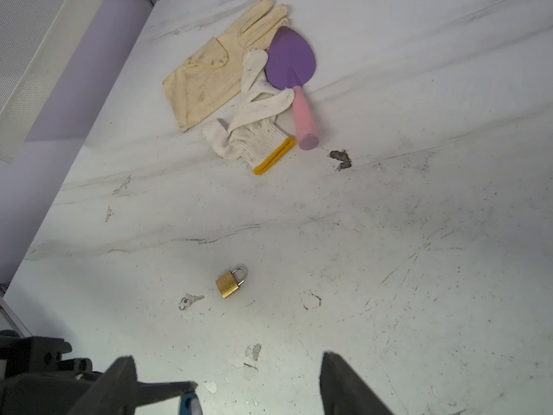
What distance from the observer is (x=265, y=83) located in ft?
1.386

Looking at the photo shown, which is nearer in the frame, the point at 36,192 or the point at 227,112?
the point at 227,112

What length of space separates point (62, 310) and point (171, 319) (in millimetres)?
227

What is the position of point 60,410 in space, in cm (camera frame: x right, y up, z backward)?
(-9.5, -8.4, -10.7)

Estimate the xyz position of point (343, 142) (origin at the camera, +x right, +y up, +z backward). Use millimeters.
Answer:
(82, 80, -387)

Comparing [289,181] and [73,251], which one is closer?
[289,181]

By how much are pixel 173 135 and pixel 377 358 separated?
42.2cm

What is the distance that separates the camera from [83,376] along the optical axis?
150 mm

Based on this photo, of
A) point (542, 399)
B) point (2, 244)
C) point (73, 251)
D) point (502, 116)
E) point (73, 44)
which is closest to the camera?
point (542, 399)

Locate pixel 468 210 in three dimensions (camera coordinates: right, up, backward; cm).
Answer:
(18.9, -0.3, -32.7)

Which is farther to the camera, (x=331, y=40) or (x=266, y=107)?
(x=331, y=40)

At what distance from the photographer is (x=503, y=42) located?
14.73 inches

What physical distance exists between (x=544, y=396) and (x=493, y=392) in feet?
0.105

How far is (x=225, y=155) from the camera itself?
0.416m

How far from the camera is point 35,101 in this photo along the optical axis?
1.238 feet

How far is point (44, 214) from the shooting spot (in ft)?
1.766

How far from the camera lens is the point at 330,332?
1.045ft

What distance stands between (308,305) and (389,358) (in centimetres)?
8.7

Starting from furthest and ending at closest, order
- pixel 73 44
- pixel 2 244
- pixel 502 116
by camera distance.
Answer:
1. pixel 2 244
2. pixel 73 44
3. pixel 502 116

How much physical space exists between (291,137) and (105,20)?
20.24 inches

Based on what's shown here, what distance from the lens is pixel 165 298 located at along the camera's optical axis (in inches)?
14.93

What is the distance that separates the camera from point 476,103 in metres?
0.360

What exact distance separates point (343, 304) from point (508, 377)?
13.6 centimetres
